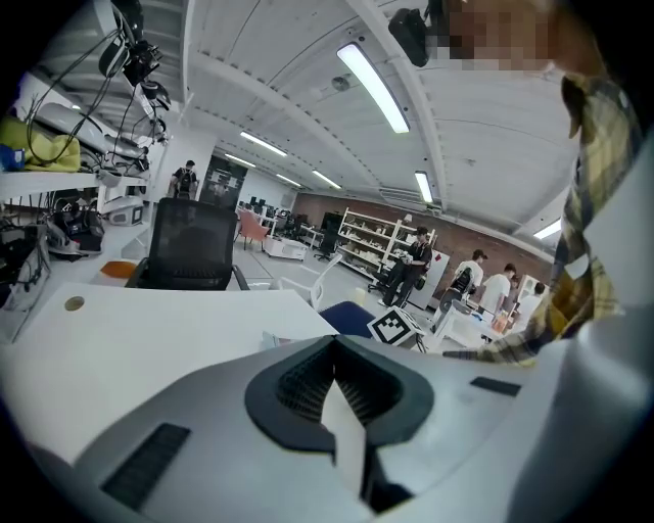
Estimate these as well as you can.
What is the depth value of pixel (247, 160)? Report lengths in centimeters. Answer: 435.8 centimeters
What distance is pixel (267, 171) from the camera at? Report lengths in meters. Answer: 4.814 meters
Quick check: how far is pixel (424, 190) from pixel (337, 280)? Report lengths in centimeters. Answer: 274.9 centimeters
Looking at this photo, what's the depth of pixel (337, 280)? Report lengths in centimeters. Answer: 360.2 centimeters
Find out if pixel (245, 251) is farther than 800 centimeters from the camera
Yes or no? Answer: no
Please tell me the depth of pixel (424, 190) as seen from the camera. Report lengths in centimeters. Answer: 272.5 centimeters
